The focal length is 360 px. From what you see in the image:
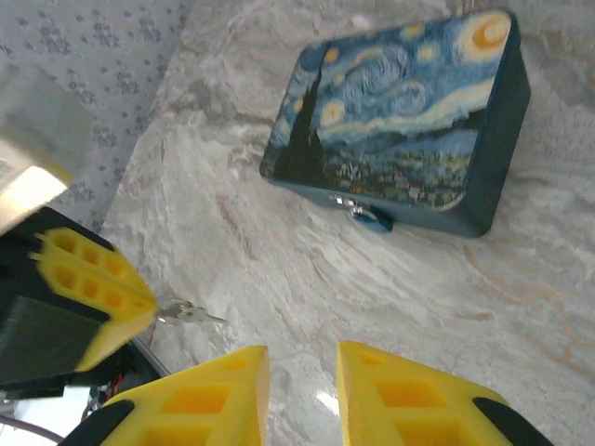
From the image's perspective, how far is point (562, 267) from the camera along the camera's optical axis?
8.73 inches

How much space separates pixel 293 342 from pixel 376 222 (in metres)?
0.136

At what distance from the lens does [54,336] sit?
137mm

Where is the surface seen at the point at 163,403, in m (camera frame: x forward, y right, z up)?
(0.066, -0.025, -0.033)

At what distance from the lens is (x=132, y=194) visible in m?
0.626

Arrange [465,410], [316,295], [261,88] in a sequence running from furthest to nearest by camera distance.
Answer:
[261,88]
[316,295]
[465,410]

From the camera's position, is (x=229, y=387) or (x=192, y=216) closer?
(x=229, y=387)

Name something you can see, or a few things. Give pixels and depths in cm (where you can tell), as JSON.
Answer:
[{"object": "key", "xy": [191, 314]}, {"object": "padlock", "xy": [365, 214], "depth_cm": 28.0}, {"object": "Starry Night box", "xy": [400, 111], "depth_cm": 23.8}]

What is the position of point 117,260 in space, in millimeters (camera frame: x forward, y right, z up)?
(165, -83, -17)

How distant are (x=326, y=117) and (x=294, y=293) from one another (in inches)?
6.49

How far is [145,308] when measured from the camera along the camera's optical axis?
16.4cm

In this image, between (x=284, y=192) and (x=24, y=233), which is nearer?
(x=24, y=233)

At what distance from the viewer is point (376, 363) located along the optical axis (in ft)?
0.257

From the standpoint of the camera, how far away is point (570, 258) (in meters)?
0.221

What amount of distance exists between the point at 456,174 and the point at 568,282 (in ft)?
0.326

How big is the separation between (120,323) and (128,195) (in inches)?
21.20

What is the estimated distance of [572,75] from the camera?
24.8 cm

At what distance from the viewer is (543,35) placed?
0.267 metres
